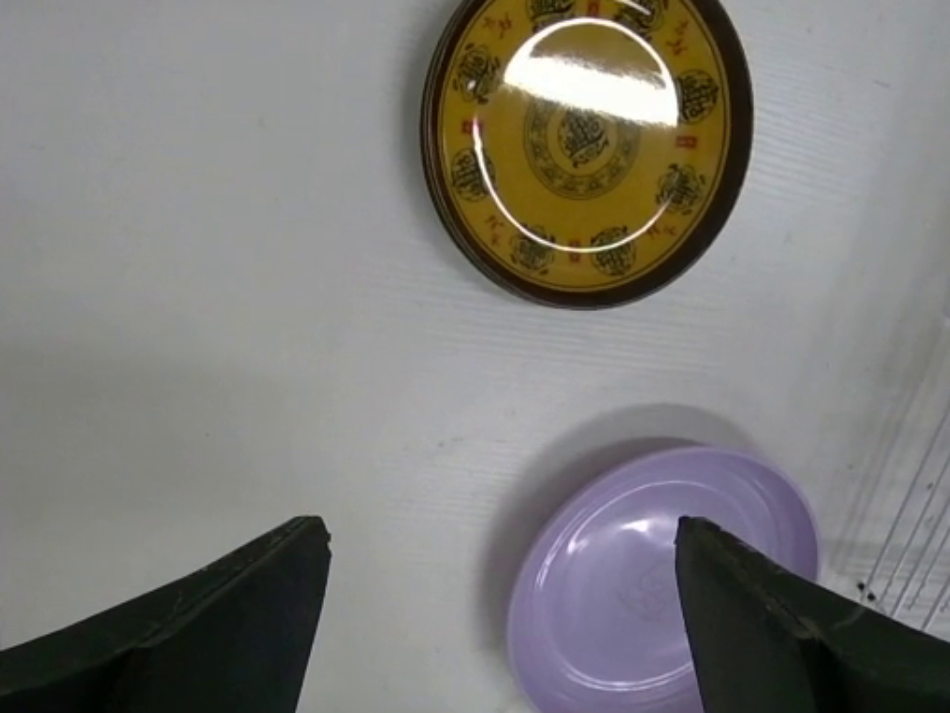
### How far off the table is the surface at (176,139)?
Its height is 0.0 centimetres.

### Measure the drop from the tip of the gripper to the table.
The drop is 21.6 centimetres.

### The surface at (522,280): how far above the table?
Its height is 1.8 centimetres.

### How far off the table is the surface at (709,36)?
Its height is 1.8 centimetres.

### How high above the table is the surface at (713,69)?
It's 1.6 centimetres up.

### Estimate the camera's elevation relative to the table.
The camera is at 34.5 centimetres.

